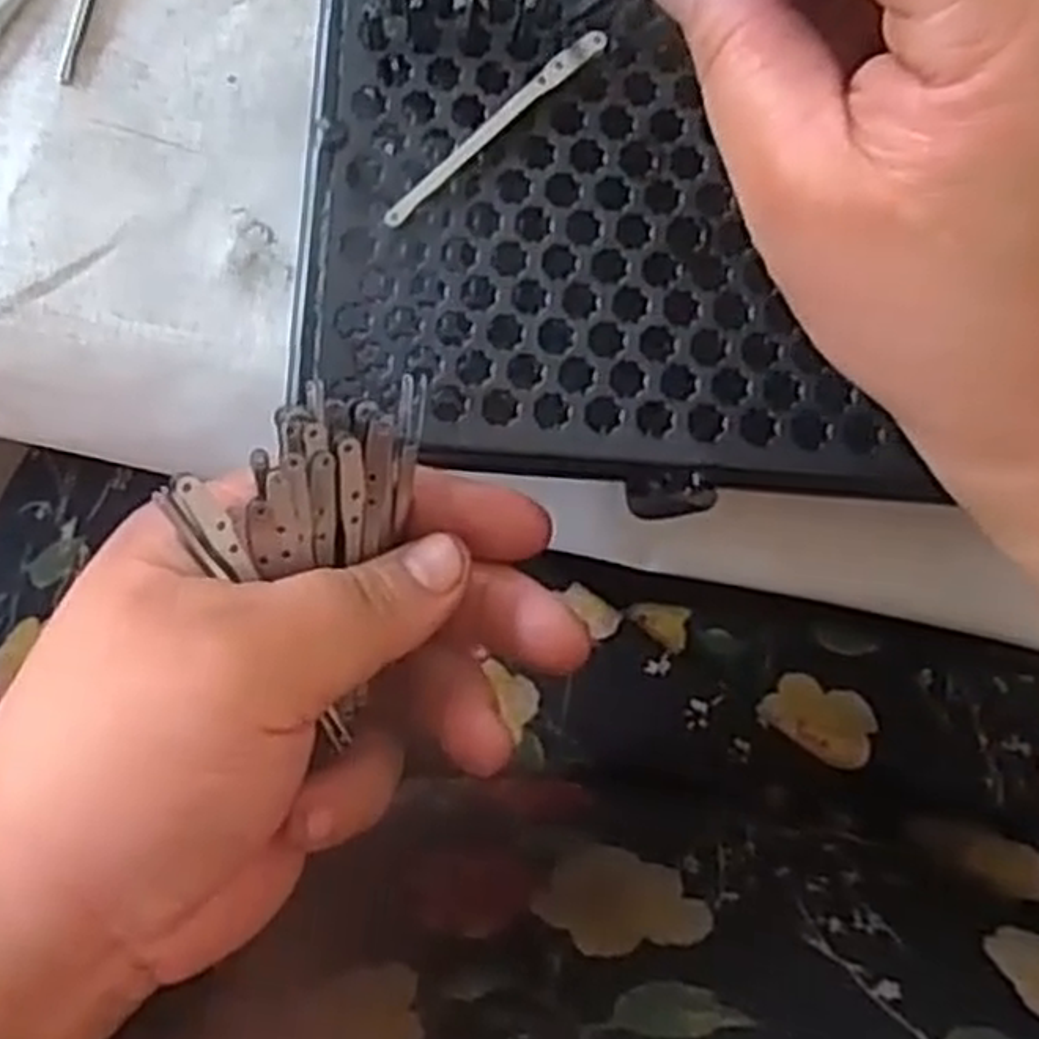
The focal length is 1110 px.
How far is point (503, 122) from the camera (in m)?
0.261
